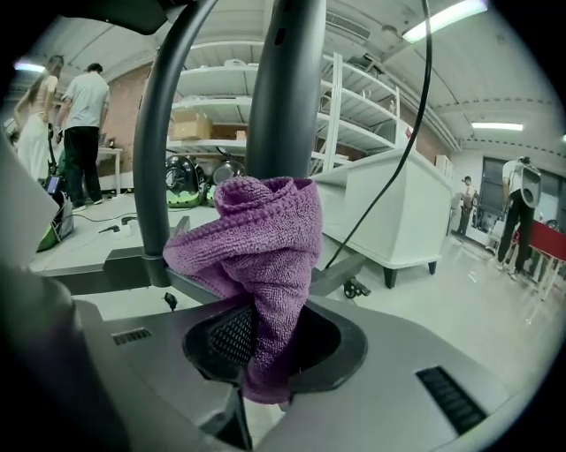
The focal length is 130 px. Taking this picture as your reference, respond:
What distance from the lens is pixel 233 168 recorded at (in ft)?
3.25

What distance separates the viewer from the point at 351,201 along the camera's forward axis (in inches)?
20.98

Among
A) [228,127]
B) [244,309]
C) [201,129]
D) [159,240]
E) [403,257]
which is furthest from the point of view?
[228,127]

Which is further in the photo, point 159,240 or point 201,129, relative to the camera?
point 201,129

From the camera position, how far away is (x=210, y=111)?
3.631 feet

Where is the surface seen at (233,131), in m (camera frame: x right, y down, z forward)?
(-0.654, -1.340, 1.584)

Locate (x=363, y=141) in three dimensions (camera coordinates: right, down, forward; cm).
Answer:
(116.1, -118.9, 148.5)

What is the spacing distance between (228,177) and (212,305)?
105.8 cm

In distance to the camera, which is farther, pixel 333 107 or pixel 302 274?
pixel 333 107

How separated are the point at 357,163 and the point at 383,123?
6.745ft

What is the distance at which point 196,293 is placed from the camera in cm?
16.7

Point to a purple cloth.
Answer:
(265,239)

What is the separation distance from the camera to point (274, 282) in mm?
82

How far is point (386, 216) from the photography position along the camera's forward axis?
351 mm

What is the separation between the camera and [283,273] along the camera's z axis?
0.08 m

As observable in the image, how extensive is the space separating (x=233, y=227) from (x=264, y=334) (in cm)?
7.8

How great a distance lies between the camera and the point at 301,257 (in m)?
0.09

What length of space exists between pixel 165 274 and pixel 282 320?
214mm
